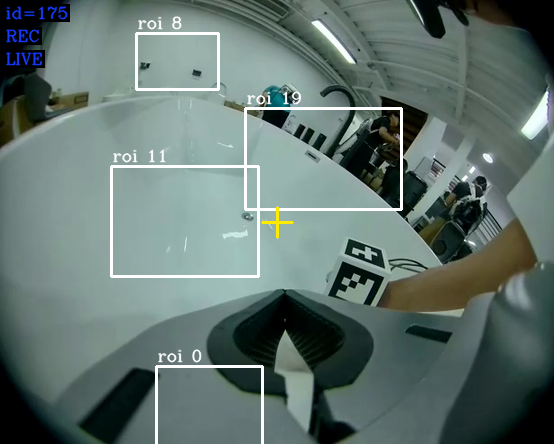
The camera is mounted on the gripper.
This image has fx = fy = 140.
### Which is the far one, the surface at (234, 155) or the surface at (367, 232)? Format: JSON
{"result": "surface at (234, 155)"}

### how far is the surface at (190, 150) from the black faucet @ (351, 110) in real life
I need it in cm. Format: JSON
{"result_cm": 97.0}

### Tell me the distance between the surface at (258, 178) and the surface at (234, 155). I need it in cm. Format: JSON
{"result_cm": 28.3}

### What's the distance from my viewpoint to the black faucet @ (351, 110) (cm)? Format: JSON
{"result_cm": 43.0}

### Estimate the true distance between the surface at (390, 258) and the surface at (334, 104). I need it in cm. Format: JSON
{"result_cm": 484.0}

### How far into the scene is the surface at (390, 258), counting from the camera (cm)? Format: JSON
{"result_cm": 34.7}

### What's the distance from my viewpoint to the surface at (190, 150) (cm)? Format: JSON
{"result_cm": 80.0}

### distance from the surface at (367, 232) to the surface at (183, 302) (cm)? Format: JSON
{"result_cm": 62.0}

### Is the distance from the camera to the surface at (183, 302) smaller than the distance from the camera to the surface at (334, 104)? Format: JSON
{"result": true}

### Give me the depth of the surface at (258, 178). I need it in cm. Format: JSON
{"result_cm": 93.7}

